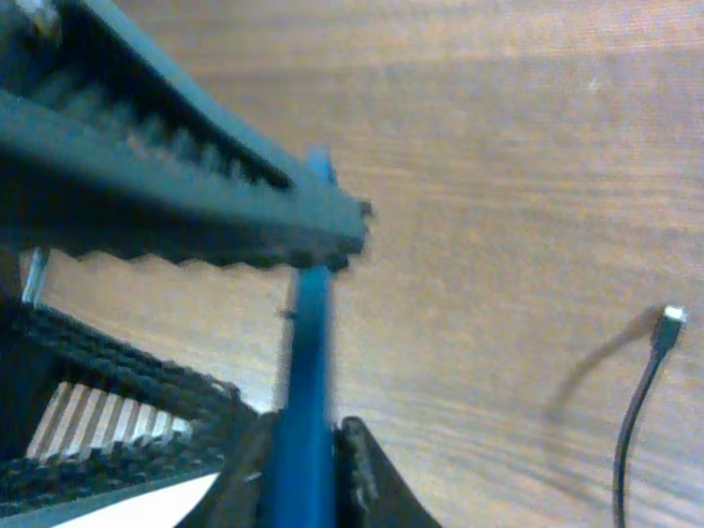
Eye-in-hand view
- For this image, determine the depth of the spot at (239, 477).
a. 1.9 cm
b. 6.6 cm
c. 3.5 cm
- b
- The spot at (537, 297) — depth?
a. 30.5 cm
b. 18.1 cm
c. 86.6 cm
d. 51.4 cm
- a
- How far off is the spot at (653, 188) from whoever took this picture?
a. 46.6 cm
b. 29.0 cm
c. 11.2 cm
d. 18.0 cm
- b
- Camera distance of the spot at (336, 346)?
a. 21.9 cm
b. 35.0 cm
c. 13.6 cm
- b
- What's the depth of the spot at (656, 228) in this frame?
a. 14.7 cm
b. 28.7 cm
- b
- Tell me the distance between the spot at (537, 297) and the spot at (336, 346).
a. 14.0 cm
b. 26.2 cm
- a
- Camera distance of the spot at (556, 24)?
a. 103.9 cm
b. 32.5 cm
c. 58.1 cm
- b
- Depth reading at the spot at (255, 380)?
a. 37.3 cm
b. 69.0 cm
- a
